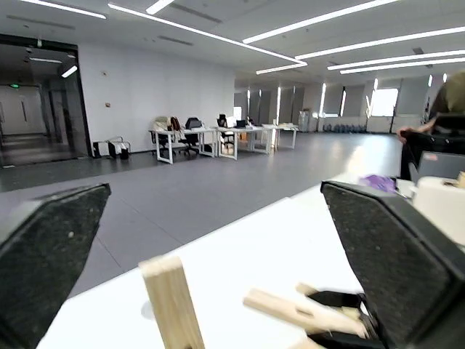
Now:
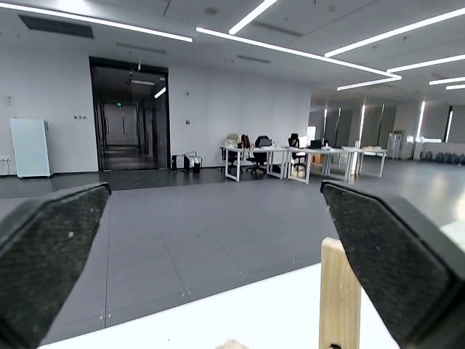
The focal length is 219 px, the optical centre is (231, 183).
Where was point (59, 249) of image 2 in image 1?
on the gripper
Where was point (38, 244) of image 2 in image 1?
on the gripper
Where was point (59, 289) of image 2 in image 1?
on the gripper
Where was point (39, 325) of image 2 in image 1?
on the gripper
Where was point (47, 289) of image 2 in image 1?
on the gripper
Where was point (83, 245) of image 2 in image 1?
on the gripper
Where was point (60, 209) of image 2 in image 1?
on the gripper
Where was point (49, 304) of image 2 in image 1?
on the gripper
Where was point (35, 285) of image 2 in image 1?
on the gripper
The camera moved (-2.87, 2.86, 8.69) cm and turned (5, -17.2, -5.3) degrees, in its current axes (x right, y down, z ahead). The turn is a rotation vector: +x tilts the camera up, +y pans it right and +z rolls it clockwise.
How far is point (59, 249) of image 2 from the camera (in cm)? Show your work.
Match in image 1: it moves with the camera, so can't triangulate
Depth: about 6.8 cm
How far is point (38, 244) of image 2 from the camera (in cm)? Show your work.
Match in image 1: it moves with the camera, so can't triangulate
Depth: about 5.8 cm
